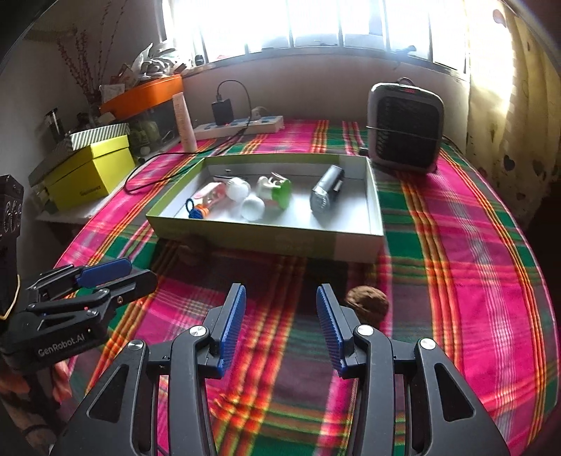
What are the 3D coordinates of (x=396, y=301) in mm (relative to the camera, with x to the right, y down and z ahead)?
(93, 53, 147)

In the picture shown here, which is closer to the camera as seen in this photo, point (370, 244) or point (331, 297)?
point (331, 297)

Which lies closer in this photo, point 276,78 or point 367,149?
point 367,149

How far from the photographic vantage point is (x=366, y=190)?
247mm

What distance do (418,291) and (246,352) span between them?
5.71 inches

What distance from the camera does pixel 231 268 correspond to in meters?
0.192

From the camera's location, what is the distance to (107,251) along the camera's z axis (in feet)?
0.764

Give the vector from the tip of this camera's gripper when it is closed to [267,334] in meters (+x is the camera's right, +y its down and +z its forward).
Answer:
(-0.010, 0.035, 0.015)

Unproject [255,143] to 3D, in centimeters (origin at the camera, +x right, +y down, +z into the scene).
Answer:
(-4.8, -18.7, 41.3)

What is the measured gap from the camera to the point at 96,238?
0.854ft

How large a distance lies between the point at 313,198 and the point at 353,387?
6.98 inches

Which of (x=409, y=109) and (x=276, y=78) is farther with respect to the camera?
(x=276, y=78)

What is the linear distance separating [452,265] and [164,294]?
0.278 m

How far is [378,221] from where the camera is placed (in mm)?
171

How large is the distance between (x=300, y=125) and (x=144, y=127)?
0.449 m

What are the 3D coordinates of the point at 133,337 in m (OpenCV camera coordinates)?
(-0.130, 0.092, 0.144)

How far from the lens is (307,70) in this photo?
470 millimetres

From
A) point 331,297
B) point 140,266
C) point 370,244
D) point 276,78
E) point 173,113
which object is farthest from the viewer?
point 173,113

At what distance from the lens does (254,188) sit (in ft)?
0.925

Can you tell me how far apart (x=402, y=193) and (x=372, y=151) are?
0.086 m

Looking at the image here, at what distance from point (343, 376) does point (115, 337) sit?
20.0 centimetres

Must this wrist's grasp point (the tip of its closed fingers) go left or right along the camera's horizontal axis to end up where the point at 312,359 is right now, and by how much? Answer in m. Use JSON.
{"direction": "right", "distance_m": 0.021}

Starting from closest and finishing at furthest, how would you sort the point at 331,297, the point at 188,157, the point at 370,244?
the point at 331,297
the point at 370,244
the point at 188,157

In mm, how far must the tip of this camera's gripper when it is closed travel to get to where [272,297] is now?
40

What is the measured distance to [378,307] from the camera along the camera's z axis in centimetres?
12.5

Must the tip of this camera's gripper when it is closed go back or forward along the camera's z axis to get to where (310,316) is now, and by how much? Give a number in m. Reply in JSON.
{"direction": "forward", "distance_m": 0.022}

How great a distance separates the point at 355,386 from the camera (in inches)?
4.24
